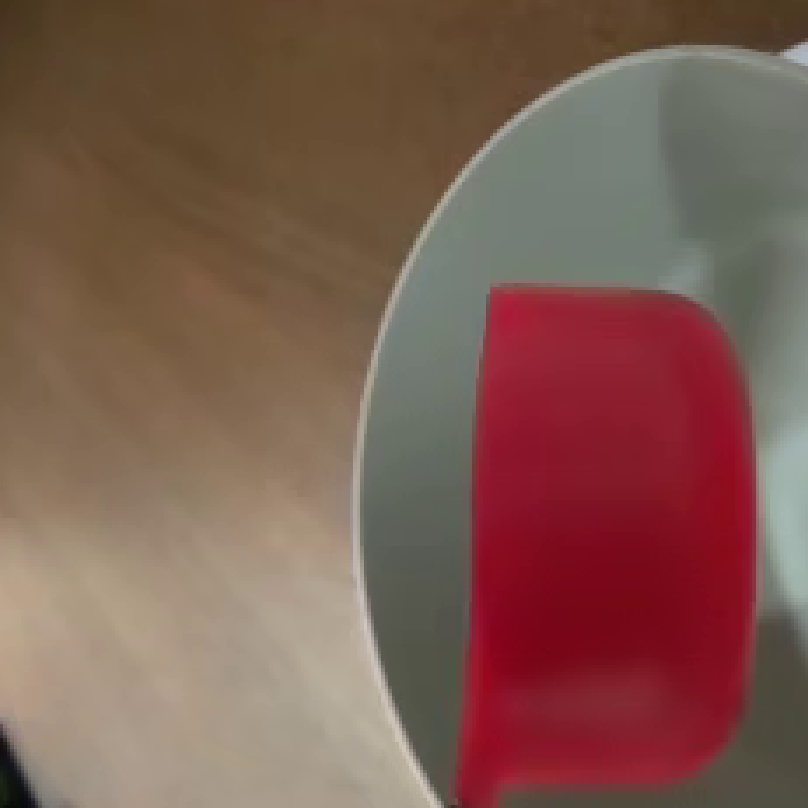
- Which side should I shove the scoop near [610, 610] from, right or left, so it slides out of the frame across the more distant side edge?
= right
- Which half of the picture (right or left) would you mask so that the scoop near [610, 610] stays visible?
= left
